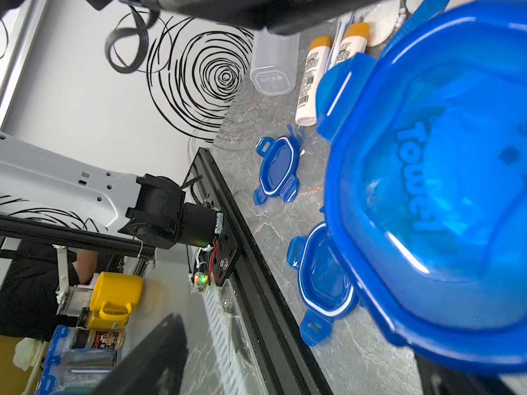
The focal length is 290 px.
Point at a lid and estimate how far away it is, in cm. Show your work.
Position in the image: (325, 285)
Endpoints: (295, 237), (331, 321)
Span in pixels = sqrt((331 - 295)**2 + (321 - 237)**2) = 91 px
True span ~ 9.3 cm
Depth = focal length * true span / span in pixels = 290 * 9.3 / 91 = 29.6 cm
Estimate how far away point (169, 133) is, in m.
0.732
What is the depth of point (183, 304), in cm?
52.9
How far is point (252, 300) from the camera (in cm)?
37.1
